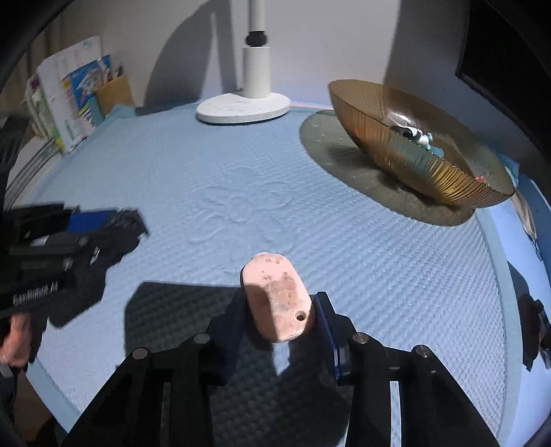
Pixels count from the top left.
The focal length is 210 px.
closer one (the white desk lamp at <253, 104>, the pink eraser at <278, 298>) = pink eraser
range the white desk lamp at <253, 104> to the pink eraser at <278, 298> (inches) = 12
